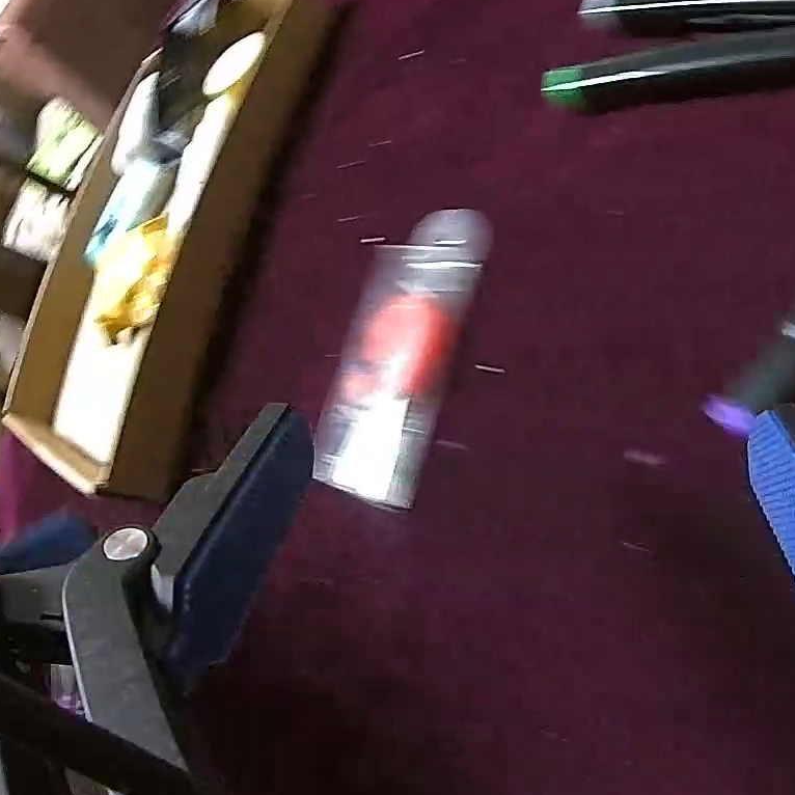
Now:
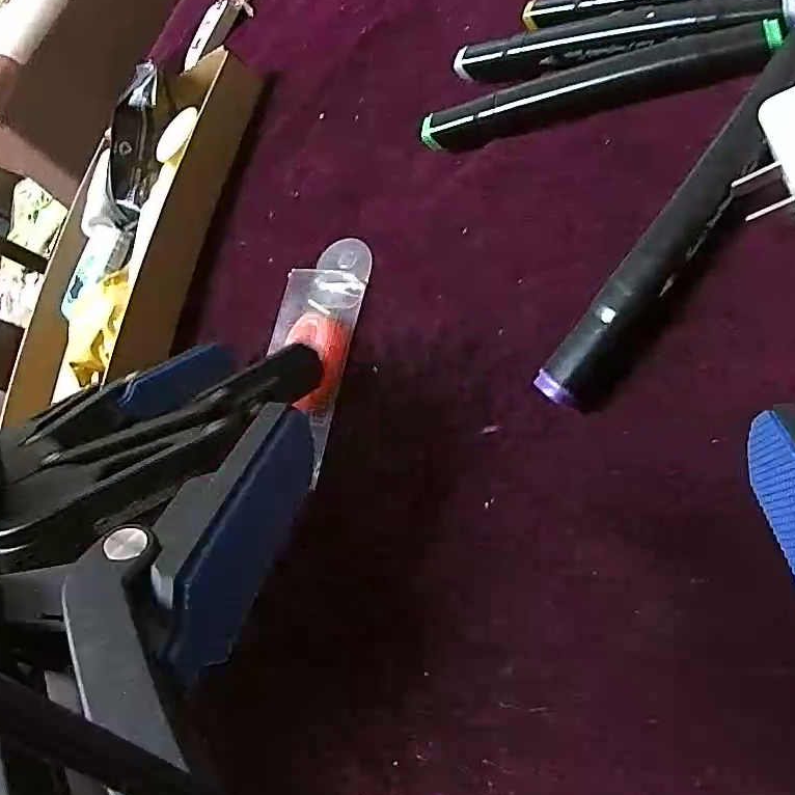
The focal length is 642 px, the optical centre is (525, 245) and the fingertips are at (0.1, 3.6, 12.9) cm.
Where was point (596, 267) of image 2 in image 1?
[773, 272]
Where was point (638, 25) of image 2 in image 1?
out of view
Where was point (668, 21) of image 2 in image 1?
out of view
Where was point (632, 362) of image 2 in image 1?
out of view
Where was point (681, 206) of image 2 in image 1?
out of view
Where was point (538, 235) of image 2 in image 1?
[698, 225]
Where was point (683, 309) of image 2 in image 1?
out of view
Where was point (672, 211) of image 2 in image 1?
out of view
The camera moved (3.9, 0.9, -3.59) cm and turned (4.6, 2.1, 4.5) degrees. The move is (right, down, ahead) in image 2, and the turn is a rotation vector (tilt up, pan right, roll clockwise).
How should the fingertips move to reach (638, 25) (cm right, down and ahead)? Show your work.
Match in image 1: out of view, so can't triangulate
Depth ≈ 22.0 cm
Right of the camera ≈ 4.1 cm
Down from the camera ≈ -8.0 cm
Offset = (right, down, depth) - fingertips = (4.1, -8.0, 22.0) - (0.1, 3.6, 12.9) = (4.0, -11.6, 9.1) cm
Between the fingers? no
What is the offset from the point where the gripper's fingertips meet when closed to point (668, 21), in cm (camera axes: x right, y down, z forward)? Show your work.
Match in image 1: out of view, so can't triangulate
Depth ≈ 21.3 cm
Right of the camera ≈ 5.1 cm
Down from the camera ≈ -7.9 cm
Offset = (right, down, depth) - fingertips = (5.1, -7.9, 21.3) - (0.1, 3.6, 12.9) = (5.0, -11.5, 8.4) cm
Between the fingers? no
